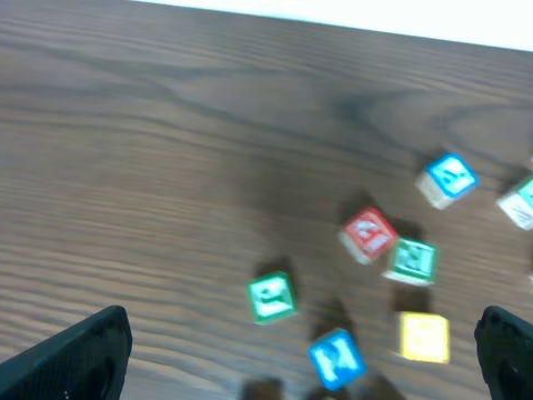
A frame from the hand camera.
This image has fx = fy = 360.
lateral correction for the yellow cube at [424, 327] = 8.8 cm to the right.
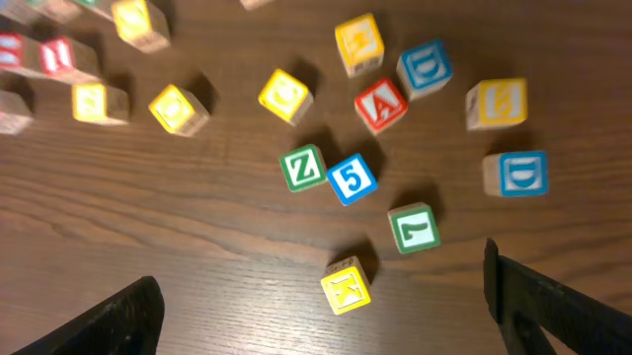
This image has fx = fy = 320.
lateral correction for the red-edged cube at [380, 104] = 5.0 cm to the right.
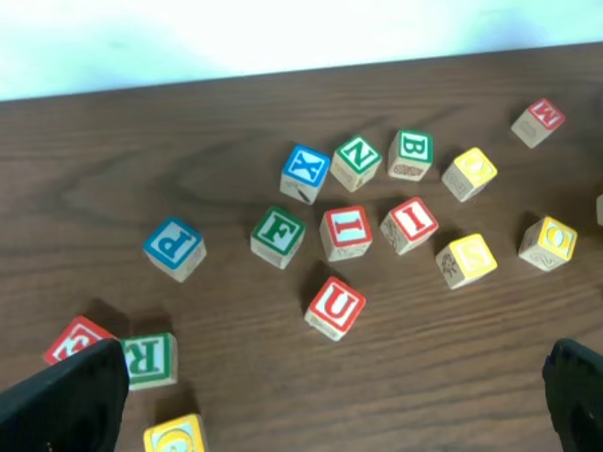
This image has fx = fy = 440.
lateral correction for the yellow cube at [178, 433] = 8.8 cm to the left.
